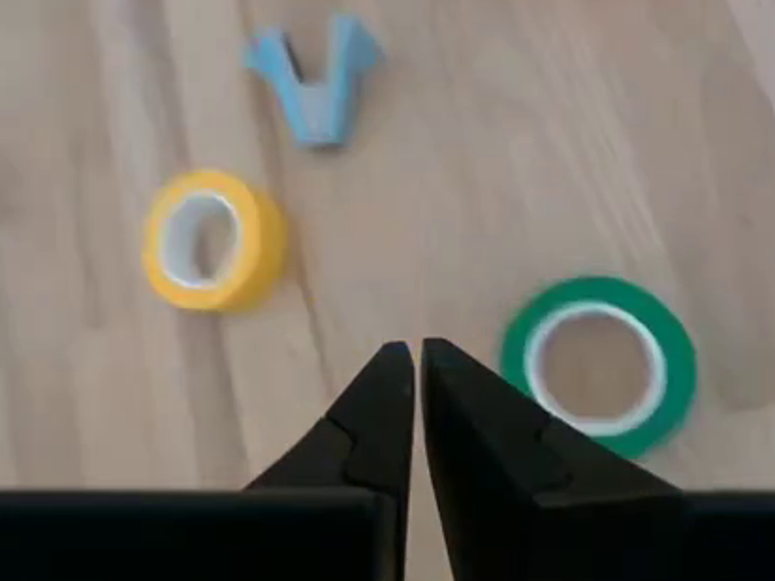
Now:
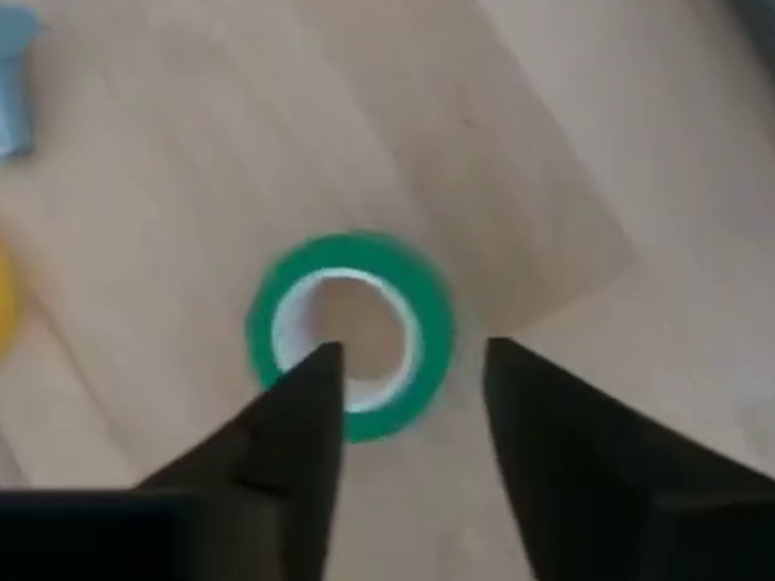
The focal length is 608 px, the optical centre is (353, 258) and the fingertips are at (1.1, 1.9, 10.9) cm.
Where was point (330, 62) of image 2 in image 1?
[624, 138]
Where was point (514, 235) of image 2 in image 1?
[763, 324]
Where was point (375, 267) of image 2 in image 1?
[639, 313]
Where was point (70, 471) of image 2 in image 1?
[278, 422]
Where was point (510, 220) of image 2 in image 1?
[763, 310]
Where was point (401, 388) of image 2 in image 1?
[640, 420]
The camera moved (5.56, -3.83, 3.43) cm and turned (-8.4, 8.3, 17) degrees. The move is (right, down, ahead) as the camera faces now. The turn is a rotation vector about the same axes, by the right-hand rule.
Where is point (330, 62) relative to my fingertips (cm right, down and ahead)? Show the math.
Match in image 1: (624, 138)
Lens distortion: small
Without the rotation = (624, 138) rotated by (8.4, -8.3, -17) degrees = (477, -11)
Shift in x = 477 - 330 = 147 px
Pixels from centre = 477 - 353 = 124 px
Depth = (focal length · move right - pixels from centre · move ahead) / shift = (608 · 5.56 - 124 · 3.43) / 147 = (3380.48 - 425.32) / 147 = 2955.16 / 147 = 20.1 cm
Right of the camera = (x - centre x) · depth / focal length = (330 - 353) · 20.1 / 608 = -0.8 cm
Down from the camera = (y - centre y) · depth / focal length = (62 - 258) · 20.1 / 608 = -6.5 cm
From the fingertips = (right, down, depth) - fingertips = (-0.8, -6.5, 20.1) - (1.1, 1.9, 10.9) = (-1.9, -8.4, 9.2) cm
If I closed now, would that point be between the fingertips? no
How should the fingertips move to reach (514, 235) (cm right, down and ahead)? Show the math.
Match in image 1: (763, 324)
Lens distortion: small
Without the rotation = (763, 324) rotated by (8.4, -8.3, -17) degrees = (638, 133)
Shift in x = 638 - 514 = 124 px
Pixels from centre = 638 - 353 = 285 px
Depth = (focal length · move right - pixels from centre · move ahead) / shift = (608 · 5.56 - 285 · 3.43) / 124 = (3380.48 - 977.55) / 124 = 2402.93 / 124 = 19.4 cm
Right of the camera = (x - centre x) · depth / focal length = (514 - 353) · 19.4 / 608 = 5.1 cm
Down from the camera = (y - centre y) · depth / focal length = (235 - 258) · 19.4 / 608 = -0.7 cm
From the fingertips = (right, down, depth) - fingertips = (5.1, -0.7, 19.4) - (1.1, 1.9, 10.9) = (4.0, -2.6, 8.5) cm
If I closed now, would that point be between the fingertips? no
